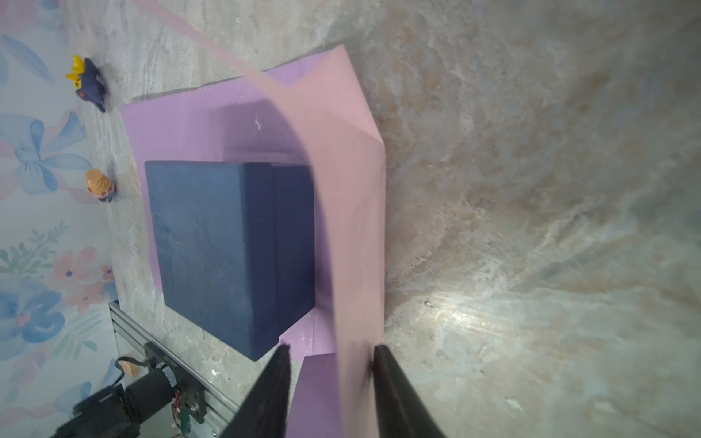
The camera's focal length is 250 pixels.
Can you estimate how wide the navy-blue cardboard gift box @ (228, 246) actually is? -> 14.7cm
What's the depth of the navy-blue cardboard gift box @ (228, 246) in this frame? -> 17.3cm
